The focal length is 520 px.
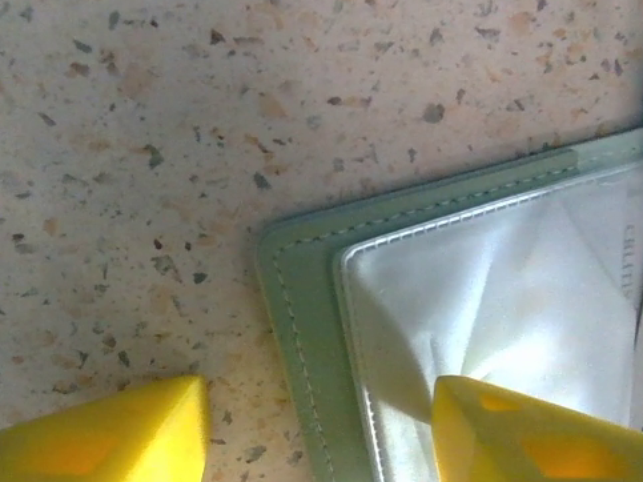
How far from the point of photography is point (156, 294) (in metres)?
0.086

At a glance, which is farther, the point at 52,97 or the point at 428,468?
the point at 428,468

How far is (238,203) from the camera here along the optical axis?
3.30 inches

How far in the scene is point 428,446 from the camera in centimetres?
10.4

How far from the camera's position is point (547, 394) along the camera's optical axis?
0.105 m

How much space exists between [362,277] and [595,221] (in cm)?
4.6

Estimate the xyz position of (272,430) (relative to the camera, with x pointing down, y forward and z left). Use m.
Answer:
(0.036, 0.099, 0.009)

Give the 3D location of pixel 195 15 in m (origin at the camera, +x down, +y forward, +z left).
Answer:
(-0.033, 0.073, 0.019)

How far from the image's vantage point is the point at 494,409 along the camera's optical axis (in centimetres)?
7.9

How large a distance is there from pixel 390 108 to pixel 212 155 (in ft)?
0.098

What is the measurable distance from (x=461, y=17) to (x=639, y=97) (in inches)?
1.52

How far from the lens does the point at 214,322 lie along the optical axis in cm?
9.0

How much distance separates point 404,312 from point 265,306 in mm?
24

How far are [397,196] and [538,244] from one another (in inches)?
1.13

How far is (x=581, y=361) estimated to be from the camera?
105mm

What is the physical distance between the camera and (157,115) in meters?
0.077

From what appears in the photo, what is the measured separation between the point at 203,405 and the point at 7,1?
0.069 meters

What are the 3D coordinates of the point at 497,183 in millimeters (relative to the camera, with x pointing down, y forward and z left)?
(-10, 92, -31)

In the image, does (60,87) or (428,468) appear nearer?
(60,87)

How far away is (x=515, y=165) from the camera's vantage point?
92mm
